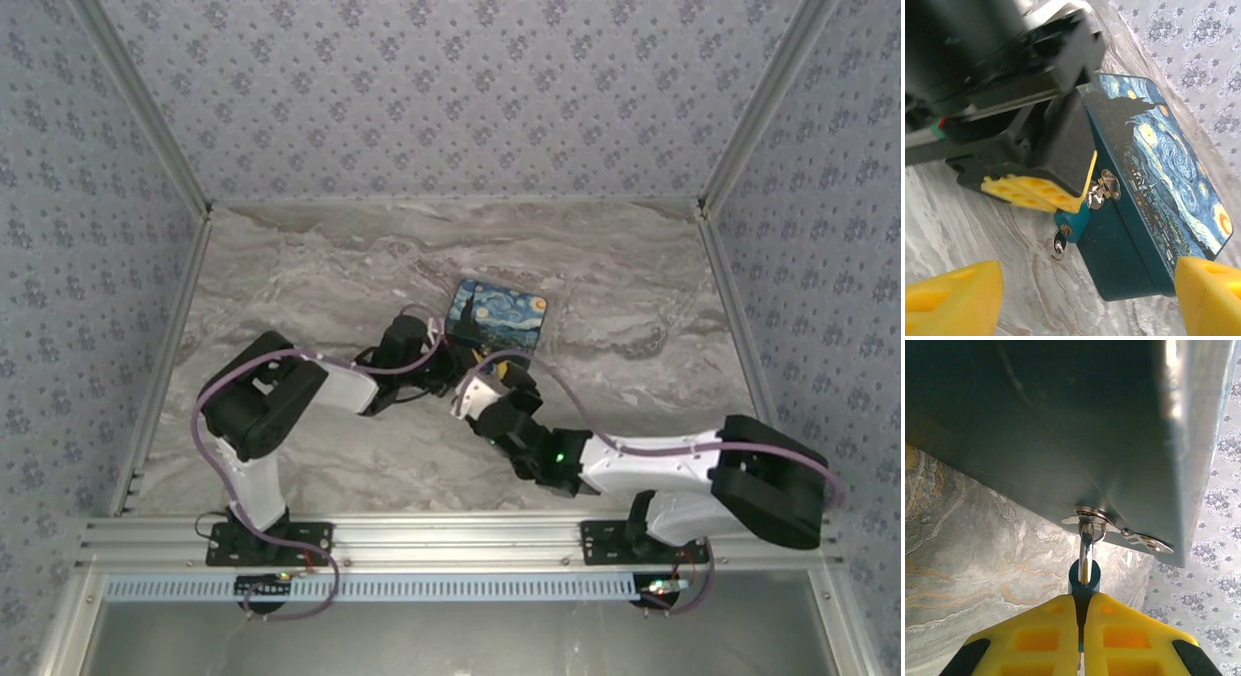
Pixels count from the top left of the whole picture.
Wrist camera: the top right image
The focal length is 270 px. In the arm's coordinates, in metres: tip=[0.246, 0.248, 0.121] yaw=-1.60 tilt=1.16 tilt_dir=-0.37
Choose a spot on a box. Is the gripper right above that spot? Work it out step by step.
Box: at (1169, 175)
Where the gripper would land: (982, 309)
Error right in the picture ≈ 0.108 m
Error up in the picture ≈ 0.097 m
Picture right, in the arm's axes = (cos(yaw), sin(yaw)) = (cos(-1.60), sin(-1.60)) = (-0.029, -1.000)
Picture up, in the arm's axes = (-sin(yaw), cos(yaw)) = (1.000, -0.029)
Move = error right · picture right + error up · picture up = 0.108 · (-0.029, -1.000) + 0.097 · (1.000, -0.029) = (0.094, -0.111) m
Goal = tip + move = (0.246, 0.248) + (0.094, -0.111) = (0.340, 0.137) m
Length of the move = √(0.094² + (-0.111)²) = 0.145 m
Lined up (within 0.02 m)? 0.145 ≥ 0.02, so no
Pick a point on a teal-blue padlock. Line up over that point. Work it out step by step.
Teal-blue padlock: at (1074, 220)
Where the gripper would land: (982, 309)
Error right in the picture ≈ 0.031 m
Error up in the picture ≈ 0.046 m
Picture right, in the arm's axes = (cos(yaw), sin(yaw)) = (cos(-1.60), sin(-1.60)) = (-0.029, -1.000)
Picture up, in the arm's axes = (-sin(yaw), cos(yaw)) = (1.000, -0.029)
Move = error right · picture right + error up · picture up = 0.031 · (-0.029, -1.000) + 0.046 · (1.000, -0.029) = (0.045, -0.032) m
Goal = tip + move = (0.246, 0.248) + (0.045, -0.032) = (0.291, 0.216) m
Length of the move = √(0.045² + (-0.032)²) = 0.055 m
Lined up already (within 0.02 m)? 0.055 ≥ 0.02, so no
